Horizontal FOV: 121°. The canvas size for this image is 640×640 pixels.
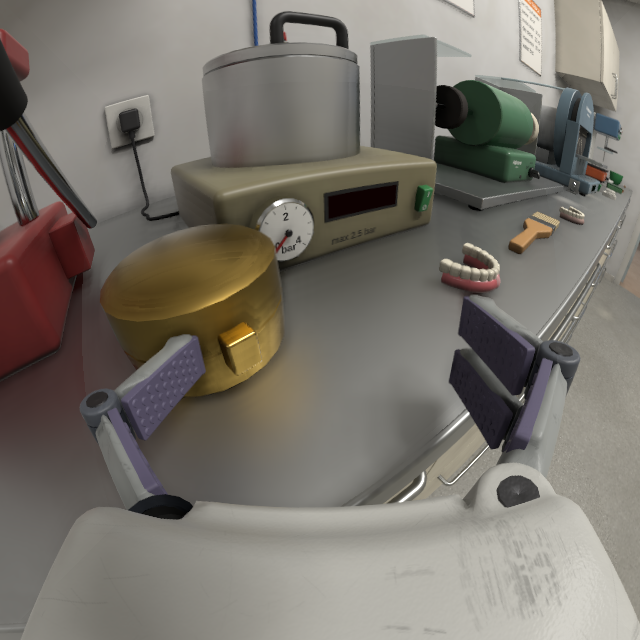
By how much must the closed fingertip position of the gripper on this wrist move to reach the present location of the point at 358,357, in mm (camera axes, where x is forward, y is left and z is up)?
(43, -20, -10)

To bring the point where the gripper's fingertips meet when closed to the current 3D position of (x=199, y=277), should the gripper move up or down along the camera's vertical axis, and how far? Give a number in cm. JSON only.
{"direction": "up", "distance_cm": 3.1}

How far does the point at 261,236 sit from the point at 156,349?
3.32 inches

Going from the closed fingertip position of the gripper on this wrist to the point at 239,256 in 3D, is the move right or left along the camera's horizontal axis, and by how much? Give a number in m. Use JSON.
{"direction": "left", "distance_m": 0.042}

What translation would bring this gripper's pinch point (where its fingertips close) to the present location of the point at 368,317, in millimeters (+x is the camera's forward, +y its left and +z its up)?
(71, -30, 13)

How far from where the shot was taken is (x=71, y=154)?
1.156 feet

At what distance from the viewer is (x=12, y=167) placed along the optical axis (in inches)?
5.98

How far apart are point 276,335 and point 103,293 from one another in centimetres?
9.9

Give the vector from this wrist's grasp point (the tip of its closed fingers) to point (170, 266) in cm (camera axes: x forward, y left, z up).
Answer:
(1.3, 8.0, 3.9)

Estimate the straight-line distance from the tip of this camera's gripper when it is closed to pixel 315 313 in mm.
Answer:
78

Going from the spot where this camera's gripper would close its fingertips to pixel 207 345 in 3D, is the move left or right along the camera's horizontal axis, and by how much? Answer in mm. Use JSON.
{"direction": "left", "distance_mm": 52}

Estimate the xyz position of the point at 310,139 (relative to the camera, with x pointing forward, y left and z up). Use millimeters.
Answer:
(236, 8, 160)

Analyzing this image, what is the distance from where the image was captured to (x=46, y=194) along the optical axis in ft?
1.172

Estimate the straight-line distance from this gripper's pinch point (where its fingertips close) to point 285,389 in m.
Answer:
0.041

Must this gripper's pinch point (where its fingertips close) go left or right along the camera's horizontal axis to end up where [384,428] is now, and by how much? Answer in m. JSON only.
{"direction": "right", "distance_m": 0.029}

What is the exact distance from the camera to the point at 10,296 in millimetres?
133

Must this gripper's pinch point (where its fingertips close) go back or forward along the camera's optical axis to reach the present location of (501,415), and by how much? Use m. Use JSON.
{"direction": "back", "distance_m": 0.041}

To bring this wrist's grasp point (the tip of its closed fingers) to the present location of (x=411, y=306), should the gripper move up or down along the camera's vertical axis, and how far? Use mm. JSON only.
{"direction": "up", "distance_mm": 21}

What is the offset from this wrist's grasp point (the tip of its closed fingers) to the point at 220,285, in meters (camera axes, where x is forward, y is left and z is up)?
(-0.004, 0.045, 0.027)

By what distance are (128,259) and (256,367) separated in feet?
0.338
